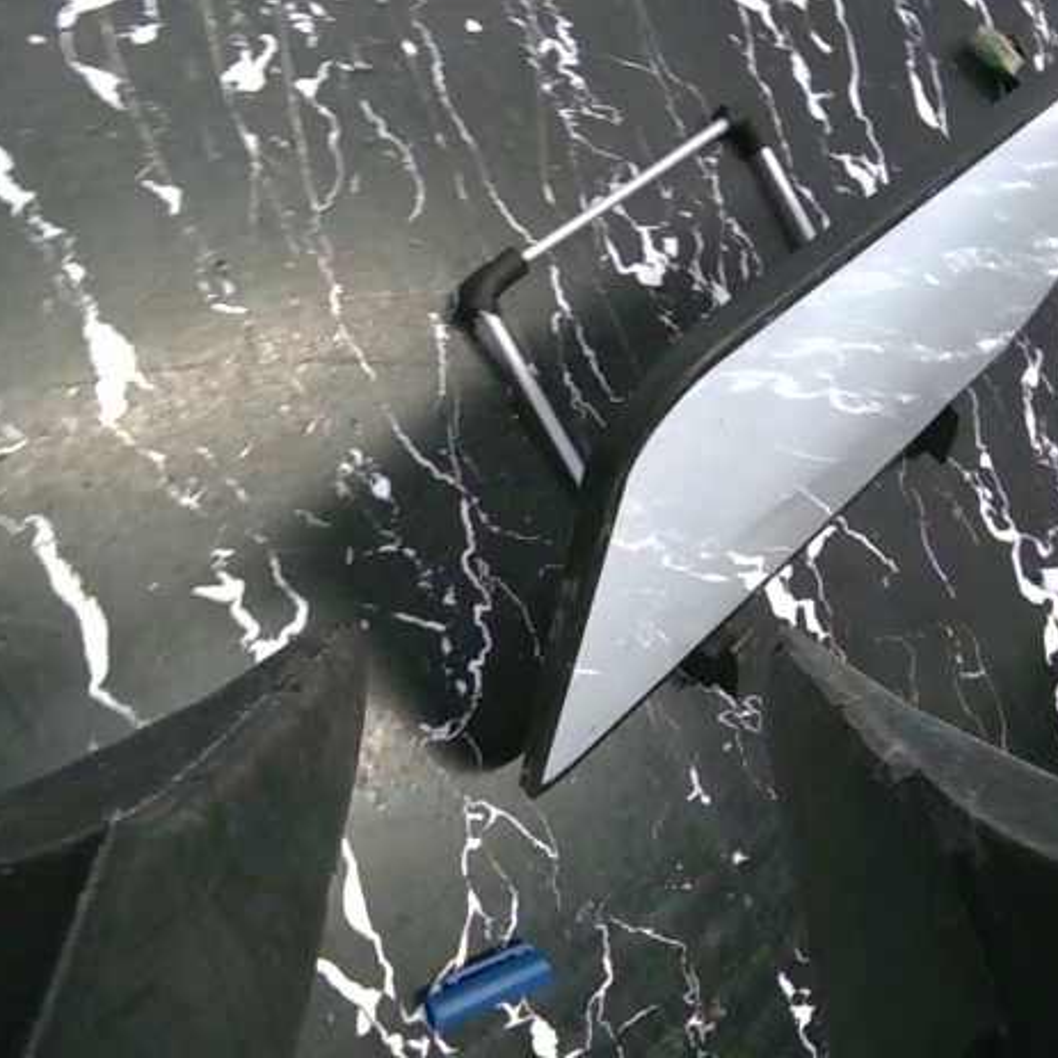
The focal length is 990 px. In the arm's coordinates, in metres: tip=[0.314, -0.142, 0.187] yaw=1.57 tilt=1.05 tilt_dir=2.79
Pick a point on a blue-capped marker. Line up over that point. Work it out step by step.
Blue-capped marker: pixel (508, 976)
Going straight down, the gripper lands at: (275, 615)
Gap right in the image ≈ 0.076 m
Gap up in the image ≈ -0.117 m
Image right, in the arm's axes = (cos(yaw), sin(yaw)) = (cos(1.57), sin(1.57)) = (0.001, 1.000)
Image up, in the arm's axes = (-sin(yaw), cos(yaw)) = (-1.000, 0.001)
Move = gap right × image right + gap up × image up = 0.076 × (0.001, 1.000) + (-0.117) × (-1.000, 0.001) = (0.117, 0.076) m
Target = tip + move = (0.314, -0.142) + (0.117, 0.076) = (0.431, -0.066) m
Length of the move = √(0.117² + 0.076²) = 0.140 m
Lined up before the move (within 0.02 m)? 0.140 ≥ 0.02, so no
